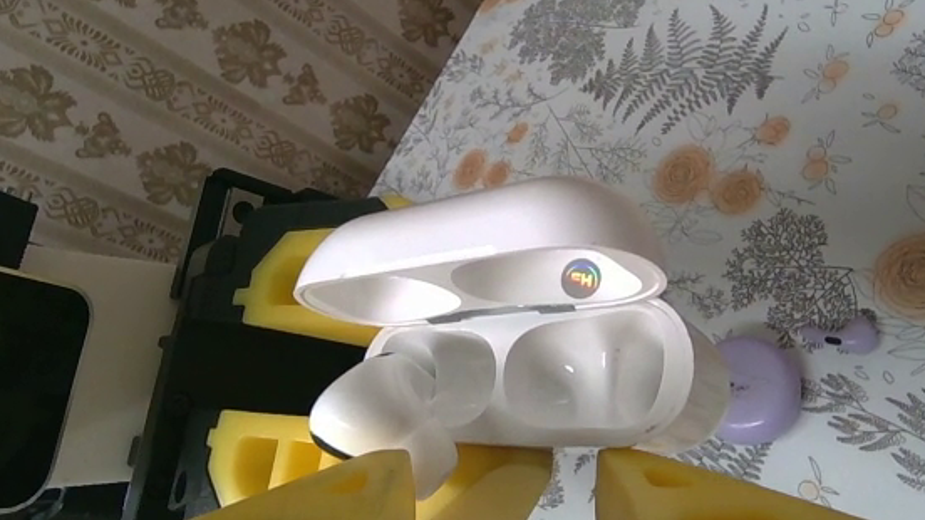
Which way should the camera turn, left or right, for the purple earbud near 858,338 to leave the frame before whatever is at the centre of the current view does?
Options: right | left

left

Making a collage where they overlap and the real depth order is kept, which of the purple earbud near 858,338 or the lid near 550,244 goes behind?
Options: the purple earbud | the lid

the purple earbud

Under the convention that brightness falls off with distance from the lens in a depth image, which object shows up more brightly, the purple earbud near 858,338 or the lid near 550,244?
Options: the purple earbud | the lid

the lid

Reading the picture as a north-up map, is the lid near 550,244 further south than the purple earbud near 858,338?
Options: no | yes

no

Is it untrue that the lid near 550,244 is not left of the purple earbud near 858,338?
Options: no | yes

yes

